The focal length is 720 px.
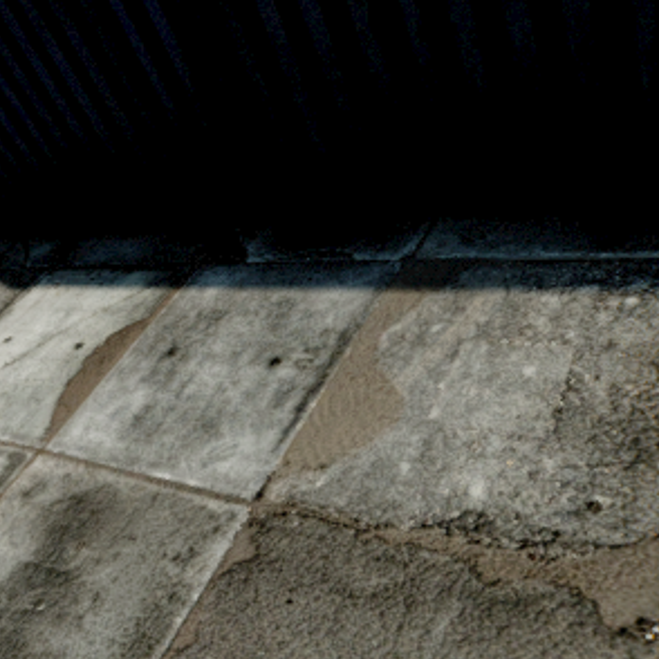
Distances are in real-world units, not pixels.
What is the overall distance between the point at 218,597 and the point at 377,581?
2.54 feet

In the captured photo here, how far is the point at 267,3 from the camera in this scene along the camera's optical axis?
4.69 metres

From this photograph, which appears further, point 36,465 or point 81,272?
point 81,272

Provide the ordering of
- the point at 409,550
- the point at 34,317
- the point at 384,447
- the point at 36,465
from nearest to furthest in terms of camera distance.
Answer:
the point at 409,550 → the point at 384,447 → the point at 36,465 → the point at 34,317

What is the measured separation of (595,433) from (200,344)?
2.71 m

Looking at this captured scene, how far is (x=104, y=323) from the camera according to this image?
18.7 feet

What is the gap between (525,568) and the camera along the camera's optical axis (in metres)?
2.82

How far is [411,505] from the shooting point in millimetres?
3253

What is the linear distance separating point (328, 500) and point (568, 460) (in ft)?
3.64

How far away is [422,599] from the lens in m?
2.86

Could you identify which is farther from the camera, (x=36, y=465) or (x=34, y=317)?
(x=34, y=317)

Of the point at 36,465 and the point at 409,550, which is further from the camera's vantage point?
the point at 36,465

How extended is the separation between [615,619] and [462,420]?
1213 mm

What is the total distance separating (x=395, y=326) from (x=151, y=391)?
1687mm

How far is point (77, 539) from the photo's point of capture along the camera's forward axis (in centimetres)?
385

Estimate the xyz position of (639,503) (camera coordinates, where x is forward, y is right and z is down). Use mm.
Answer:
(2887, 1218, 707)

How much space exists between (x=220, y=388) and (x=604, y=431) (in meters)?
2.26

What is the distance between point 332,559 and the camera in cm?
316

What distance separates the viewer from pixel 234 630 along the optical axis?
3040 mm

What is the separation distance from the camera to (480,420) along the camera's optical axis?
11.5 ft

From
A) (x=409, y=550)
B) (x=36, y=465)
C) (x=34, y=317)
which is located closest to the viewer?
(x=409, y=550)

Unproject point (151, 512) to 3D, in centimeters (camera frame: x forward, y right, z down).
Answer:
(381, -99, 102)

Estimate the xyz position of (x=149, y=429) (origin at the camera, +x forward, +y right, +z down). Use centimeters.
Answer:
(440, -115, 65)
